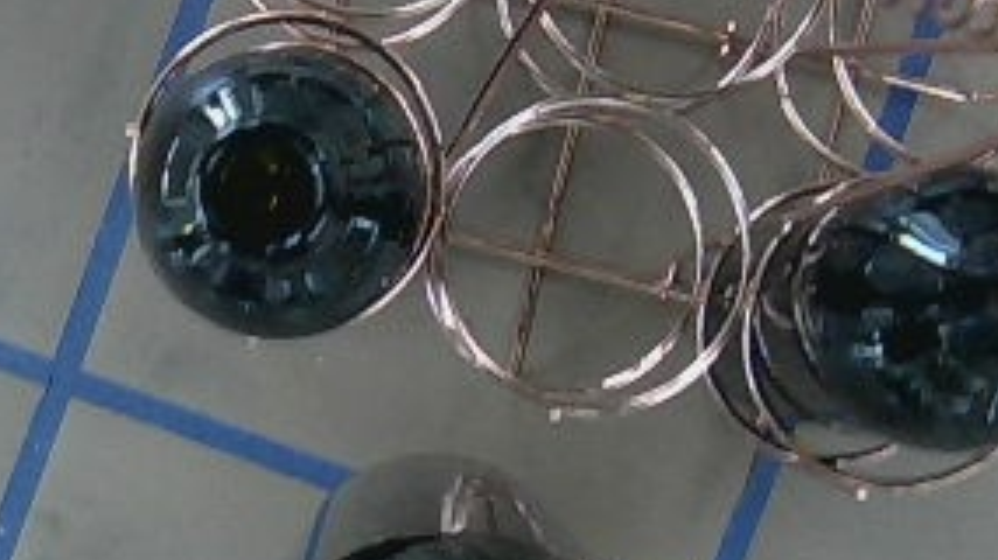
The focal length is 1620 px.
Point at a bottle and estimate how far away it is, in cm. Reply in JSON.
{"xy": [285, 169], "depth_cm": 30.1}
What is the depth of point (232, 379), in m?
0.557
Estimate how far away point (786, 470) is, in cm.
56.1
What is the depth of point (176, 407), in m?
0.557
